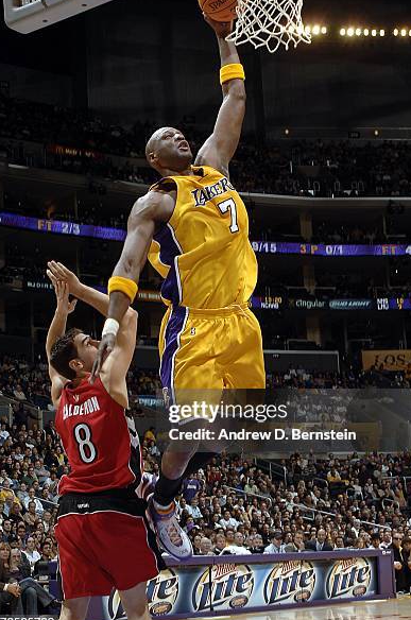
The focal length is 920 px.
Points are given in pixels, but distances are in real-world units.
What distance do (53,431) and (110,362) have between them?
16759 mm

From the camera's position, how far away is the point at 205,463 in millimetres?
4678

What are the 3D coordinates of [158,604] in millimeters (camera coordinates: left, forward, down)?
(625, 12336, 3945)

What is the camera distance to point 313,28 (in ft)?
127

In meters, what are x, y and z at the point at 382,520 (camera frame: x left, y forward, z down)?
(-3.67, 19.08, 4.36)

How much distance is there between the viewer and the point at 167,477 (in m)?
4.63

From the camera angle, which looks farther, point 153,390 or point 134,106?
point 134,106

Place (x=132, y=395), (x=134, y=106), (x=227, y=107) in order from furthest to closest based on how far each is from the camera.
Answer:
(x=134, y=106) > (x=132, y=395) > (x=227, y=107)

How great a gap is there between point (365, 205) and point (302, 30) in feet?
100

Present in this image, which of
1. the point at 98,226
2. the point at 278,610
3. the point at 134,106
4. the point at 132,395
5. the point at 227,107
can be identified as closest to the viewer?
the point at 227,107

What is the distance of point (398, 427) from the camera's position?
88.0 feet

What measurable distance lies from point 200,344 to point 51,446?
15252 millimetres

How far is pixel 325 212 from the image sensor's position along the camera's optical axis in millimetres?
36813

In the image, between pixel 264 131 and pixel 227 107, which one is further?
pixel 264 131

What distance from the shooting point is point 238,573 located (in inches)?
522

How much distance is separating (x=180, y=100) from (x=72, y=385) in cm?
3451

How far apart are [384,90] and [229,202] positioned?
3715 centimetres

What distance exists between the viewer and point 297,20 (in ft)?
19.2

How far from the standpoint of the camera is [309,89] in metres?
39.8

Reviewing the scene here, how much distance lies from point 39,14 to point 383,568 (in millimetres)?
11843

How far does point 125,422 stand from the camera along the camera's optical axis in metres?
5.10

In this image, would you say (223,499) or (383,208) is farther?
(383,208)

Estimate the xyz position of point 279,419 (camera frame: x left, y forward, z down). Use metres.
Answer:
(-0.52, 6.39, 0.76)
